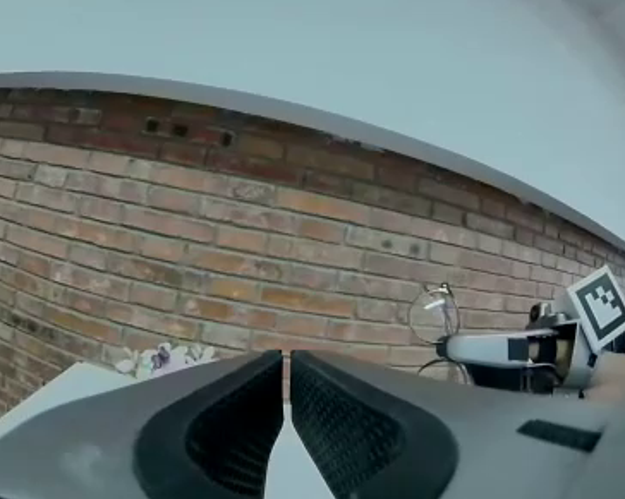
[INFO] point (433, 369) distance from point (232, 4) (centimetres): 107.3
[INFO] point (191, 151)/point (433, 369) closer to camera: point (191, 151)
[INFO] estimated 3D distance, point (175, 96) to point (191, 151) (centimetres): 13.1
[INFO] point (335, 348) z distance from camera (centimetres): 63.3
